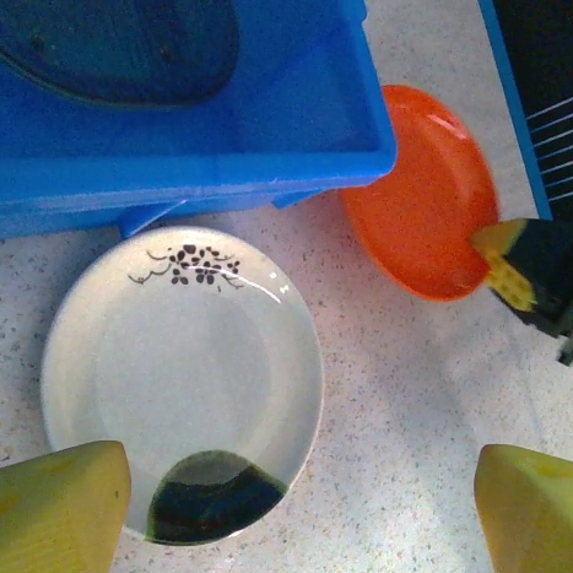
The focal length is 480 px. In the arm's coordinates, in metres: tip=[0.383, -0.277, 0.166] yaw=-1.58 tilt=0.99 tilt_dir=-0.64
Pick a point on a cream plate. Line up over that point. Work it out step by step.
Cream plate: at (178, 368)
Where the gripper would land: (68, 444)
Gap right in the image ≈ 0.049 m
Gap up in the image ≈ 0.036 m
Image right, in the arm's axes = (cos(yaw), sin(yaw)) = (cos(-1.58), sin(-1.58)) = (-0.009, -1.000)
Image up, in the arm's axes = (-sin(yaw), cos(yaw)) = (1.000, -0.009)
Move = gap right * image right + gap up * image up = 0.049 * (-0.009, -1.000) + 0.036 * (1.000, -0.009) = (0.036, -0.049) m
Goal = tip + move = (0.383, -0.277) + (0.036, -0.049) = (0.419, -0.326) m
Distance to move = sqrt(0.036^2 + (-0.049)^2) = 0.061 m
Lined up before the move (within 0.02 m)? 0.061 >= 0.02, so no
